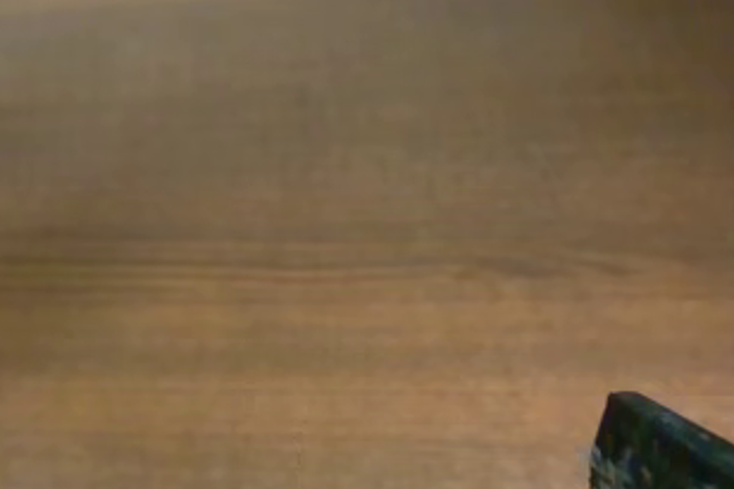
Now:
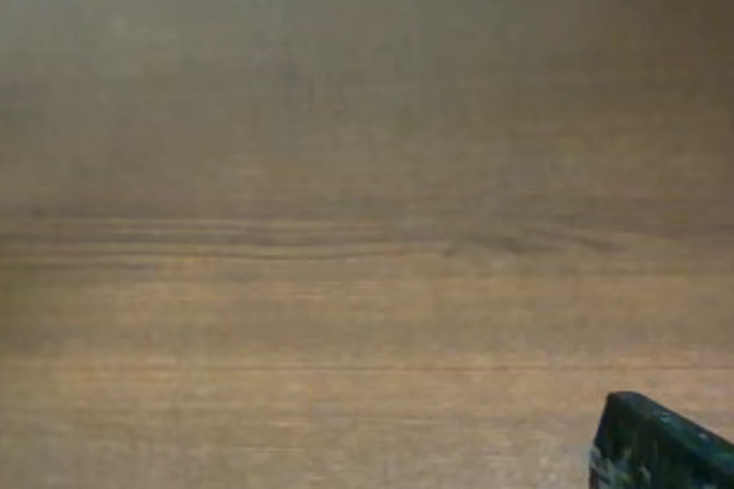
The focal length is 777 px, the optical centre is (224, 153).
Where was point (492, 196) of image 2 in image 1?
[503, 220]
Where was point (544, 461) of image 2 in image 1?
[558, 488]
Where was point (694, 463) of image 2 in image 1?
on the gripper
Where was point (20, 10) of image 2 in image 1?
[33, 32]
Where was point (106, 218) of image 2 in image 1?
[118, 240]
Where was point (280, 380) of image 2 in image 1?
[292, 404]
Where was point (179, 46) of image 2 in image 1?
[191, 68]
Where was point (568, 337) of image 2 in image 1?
[581, 362]
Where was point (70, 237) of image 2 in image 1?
[82, 259]
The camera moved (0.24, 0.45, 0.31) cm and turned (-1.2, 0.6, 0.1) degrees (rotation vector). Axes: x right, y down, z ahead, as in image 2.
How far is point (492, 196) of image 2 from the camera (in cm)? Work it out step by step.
Match in image 1: (503, 220)
Lens distortion: small
With the camera's turn undone = (503, 220) rotated by (1.2, -0.6, -0.1) degrees = (494, 203)
Parallax in y = 203 - 196 = 7 px, too small to triangulate
Depth by eye ≈ 50.3 cm
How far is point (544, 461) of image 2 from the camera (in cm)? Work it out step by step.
Match in image 1: (558, 488)
Lens distortion: small
With the camera's turn undone = (558, 488) rotated by (1.2, -0.6, -0.1) degrees = (546, 467)
Parallax in y = 467 - 461 = 6 px, too small to triangulate
Depth by eye ≈ 40.8 cm
